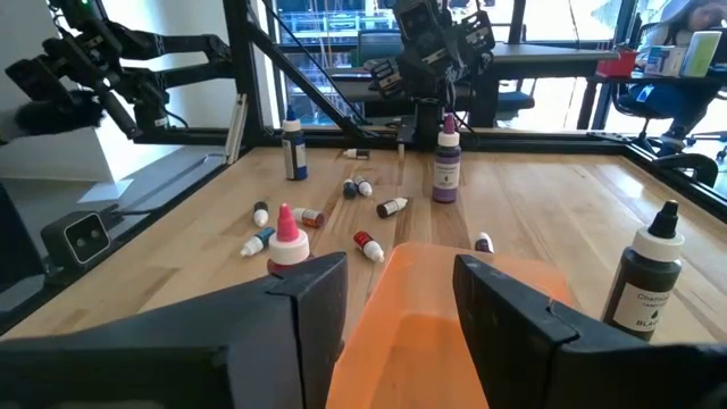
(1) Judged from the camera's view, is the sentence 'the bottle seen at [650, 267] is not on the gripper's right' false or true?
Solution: false
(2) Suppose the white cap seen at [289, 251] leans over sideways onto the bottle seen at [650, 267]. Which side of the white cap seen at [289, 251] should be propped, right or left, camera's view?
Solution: right
